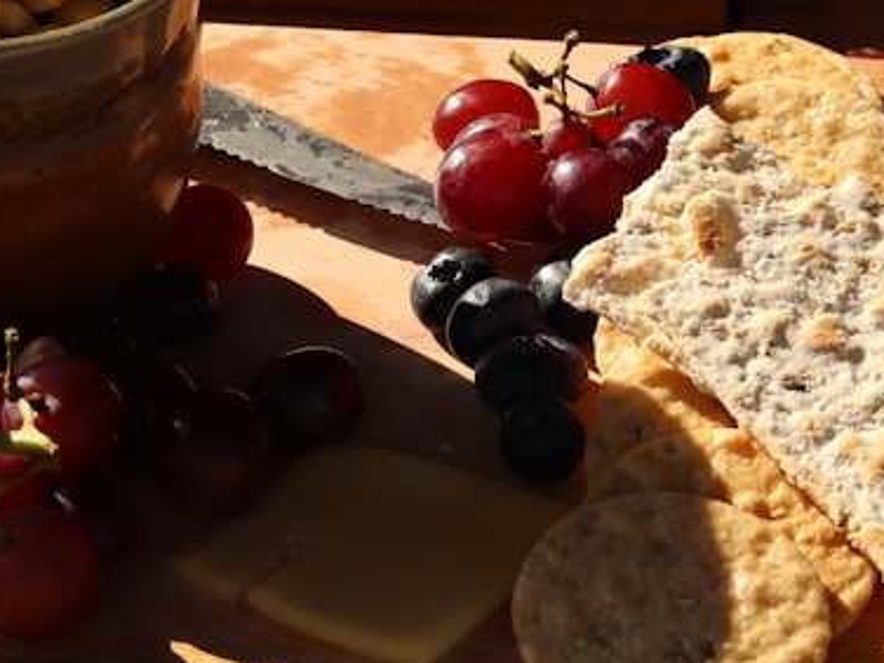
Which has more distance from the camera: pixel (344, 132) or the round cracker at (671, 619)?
Pixel (344, 132)
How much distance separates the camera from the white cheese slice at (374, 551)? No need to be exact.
Approx. 651 mm
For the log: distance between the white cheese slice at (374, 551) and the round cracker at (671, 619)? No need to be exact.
Approx. 54 mm
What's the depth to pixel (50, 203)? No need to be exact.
Approx. 665 mm
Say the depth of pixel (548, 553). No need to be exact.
Approx. 639 mm
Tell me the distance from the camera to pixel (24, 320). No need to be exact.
Approx. 684 mm
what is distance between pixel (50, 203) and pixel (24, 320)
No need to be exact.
Approx. 29 mm
